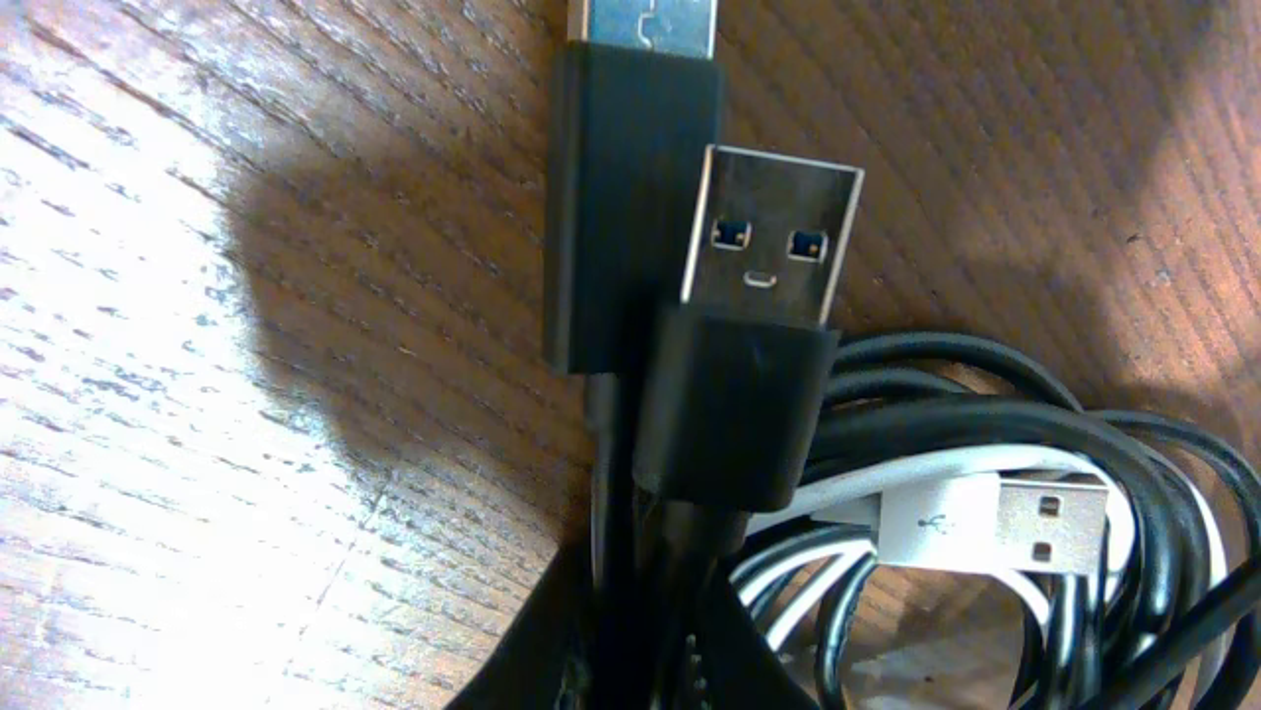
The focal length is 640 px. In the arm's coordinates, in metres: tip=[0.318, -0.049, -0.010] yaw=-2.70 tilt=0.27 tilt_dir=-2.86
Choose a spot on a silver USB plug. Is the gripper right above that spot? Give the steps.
Silver USB plug: at (777, 204)
Where the gripper would land: (628, 583)
Error right in the image ≈ 0.009 m
Error up in the image ≈ 0.061 m
Image right, in the arm's axes = (cos(yaw), sin(yaw)) = (cos(-2.70), sin(-2.70)) = (-0.904, -0.427)
Image up, in the arm's axes = (-sin(yaw), cos(yaw)) = (0.427, -0.904)
Move = error right · image right + error up · image up = 0.009 · (-0.904, -0.427) + 0.061 · (0.427, -0.904) = (0.018, -0.059) m
Target = tip + move = (0.318, -0.049) + (0.018, -0.059) = (0.336, -0.108) m
Distance to move = √(0.018² + (-0.059)²) = 0.062 m
Lined up (within 0.02 m)? 0.062 ≥ 0.02, so no
